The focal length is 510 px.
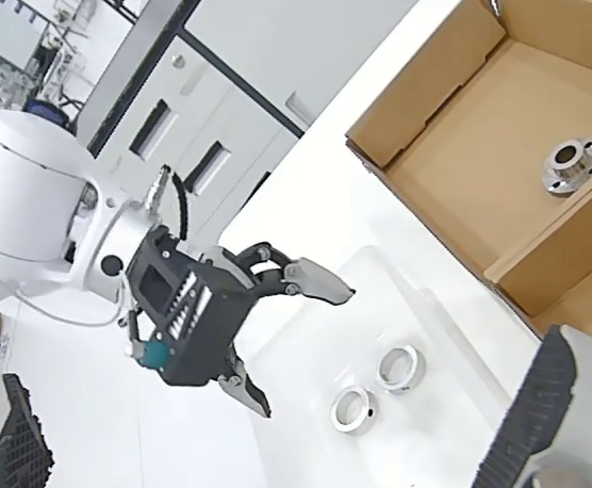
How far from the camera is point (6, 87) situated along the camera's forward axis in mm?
5071

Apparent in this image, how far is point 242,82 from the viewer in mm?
1102

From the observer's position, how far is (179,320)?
282 mm

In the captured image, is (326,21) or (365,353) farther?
(326,21)

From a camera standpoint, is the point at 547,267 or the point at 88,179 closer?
the point at 88,179

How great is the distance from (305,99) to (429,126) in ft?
1.851

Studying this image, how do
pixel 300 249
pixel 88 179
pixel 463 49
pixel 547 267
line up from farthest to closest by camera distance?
pixel 300 249
pixel 463 49
pixel 547 267
pixel 88 179

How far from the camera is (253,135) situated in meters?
1.183

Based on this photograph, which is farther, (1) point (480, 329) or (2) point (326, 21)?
(2) point (326, 21)

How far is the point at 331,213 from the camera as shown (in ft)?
2.396

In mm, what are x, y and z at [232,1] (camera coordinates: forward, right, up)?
(1011, -125, 432)

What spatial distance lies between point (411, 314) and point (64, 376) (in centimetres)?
371.6

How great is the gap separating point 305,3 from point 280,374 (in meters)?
0.763

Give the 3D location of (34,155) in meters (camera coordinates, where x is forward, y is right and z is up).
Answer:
(0.335, -0.169, 0.055)

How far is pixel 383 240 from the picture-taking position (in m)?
0.616

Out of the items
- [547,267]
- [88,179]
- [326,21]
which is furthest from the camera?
[326,21]

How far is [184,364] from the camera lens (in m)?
0.278

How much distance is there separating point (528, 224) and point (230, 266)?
0.930 ft

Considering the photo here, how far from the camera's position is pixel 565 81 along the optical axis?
53.8cm

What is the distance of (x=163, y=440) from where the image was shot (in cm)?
219.3

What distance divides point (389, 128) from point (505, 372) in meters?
0.345

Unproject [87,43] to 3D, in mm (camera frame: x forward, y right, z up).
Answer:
(4858, -1894, 1754)

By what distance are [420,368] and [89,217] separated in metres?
0.312
